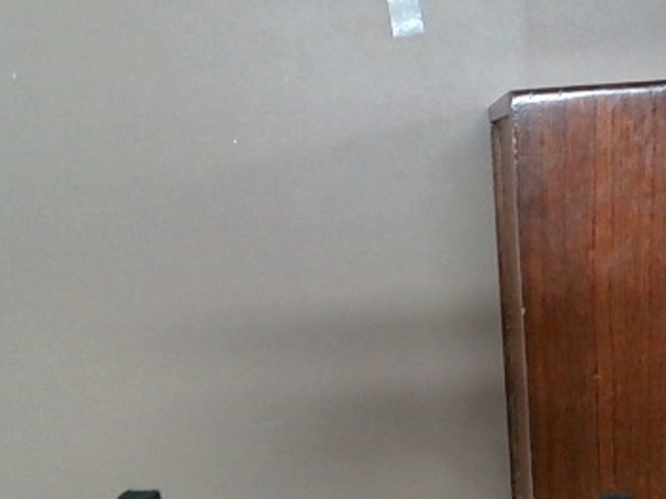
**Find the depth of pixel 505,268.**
Roughly 511 mm.

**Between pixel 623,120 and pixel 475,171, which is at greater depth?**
Pixel 475,171.

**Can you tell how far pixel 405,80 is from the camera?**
Roughly 567 mm.

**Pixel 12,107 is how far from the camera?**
Roughly 615 mm.

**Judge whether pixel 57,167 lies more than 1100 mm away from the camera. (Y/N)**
N.

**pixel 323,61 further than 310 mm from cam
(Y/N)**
Y.

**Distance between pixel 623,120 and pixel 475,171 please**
Roughly 221 mm.

